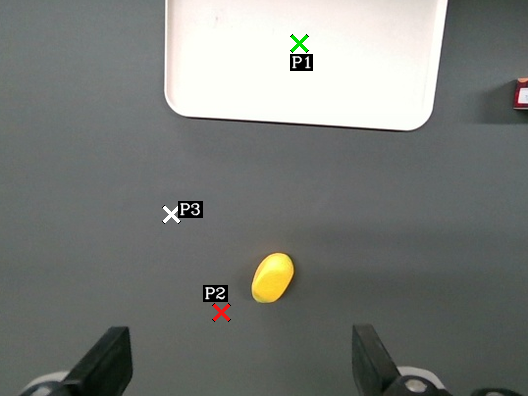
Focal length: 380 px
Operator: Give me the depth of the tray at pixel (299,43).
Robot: It's about 52.6cm away.
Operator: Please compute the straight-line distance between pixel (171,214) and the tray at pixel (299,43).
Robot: It's about 30.9cm.
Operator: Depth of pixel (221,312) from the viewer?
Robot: 61.3cm from the camera.
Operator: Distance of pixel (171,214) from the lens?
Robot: Around 58.3cm.
